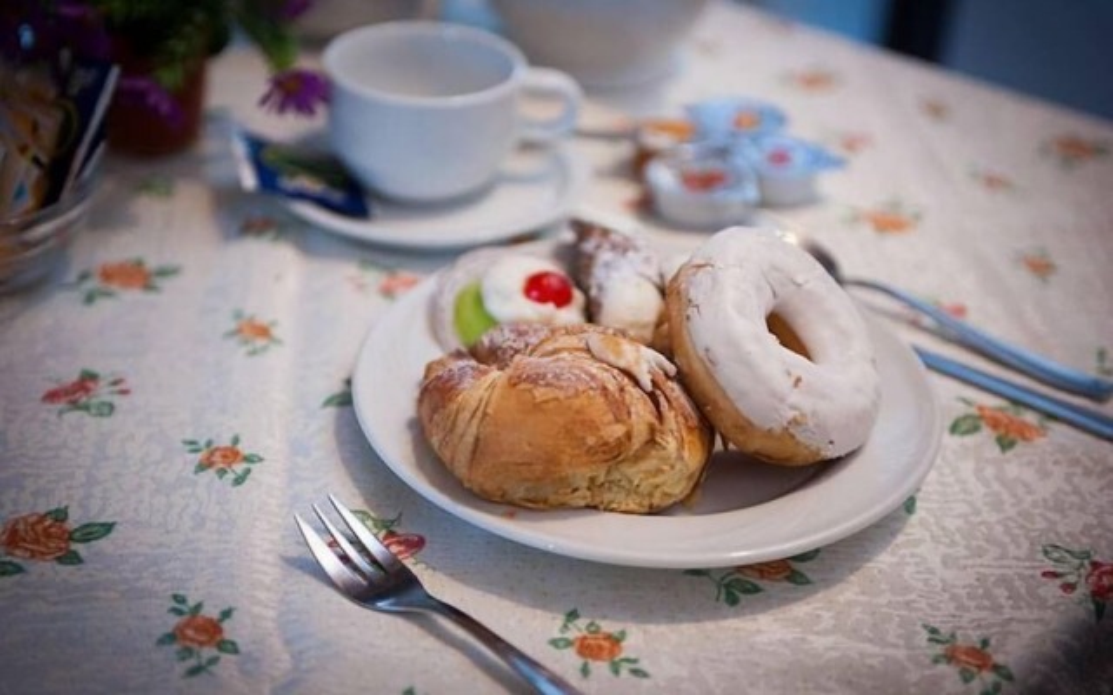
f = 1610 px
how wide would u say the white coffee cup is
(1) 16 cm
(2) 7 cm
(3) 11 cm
3
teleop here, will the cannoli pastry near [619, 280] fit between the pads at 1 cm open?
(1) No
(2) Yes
1
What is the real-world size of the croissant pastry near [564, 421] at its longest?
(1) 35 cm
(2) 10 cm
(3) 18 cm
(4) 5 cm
2
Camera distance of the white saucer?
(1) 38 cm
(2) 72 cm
2
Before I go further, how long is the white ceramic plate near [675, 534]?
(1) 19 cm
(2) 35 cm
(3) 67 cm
1
